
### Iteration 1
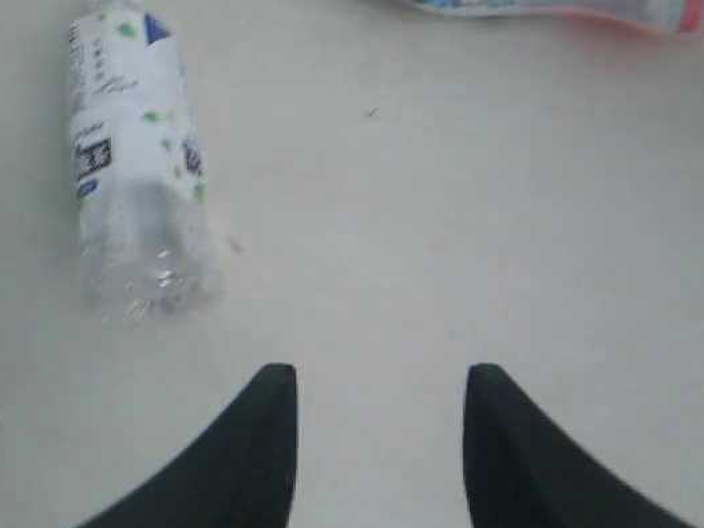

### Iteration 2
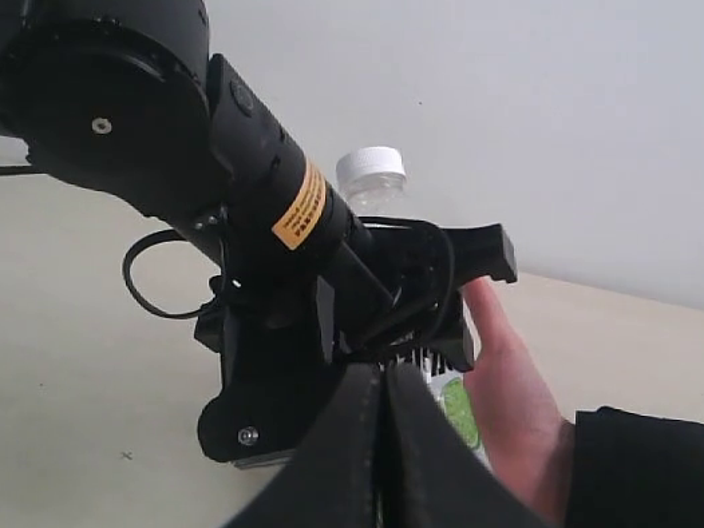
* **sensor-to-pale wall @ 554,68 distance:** 61.7 cm
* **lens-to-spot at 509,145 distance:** 67.2 cm
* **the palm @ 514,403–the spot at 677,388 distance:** 27.5 cm
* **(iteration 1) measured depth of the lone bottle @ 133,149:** 33.1 cm
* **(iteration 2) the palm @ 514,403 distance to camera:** 35.2 cm
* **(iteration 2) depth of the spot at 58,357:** 55.1 cm
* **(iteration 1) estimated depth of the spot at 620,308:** 29.4 cm
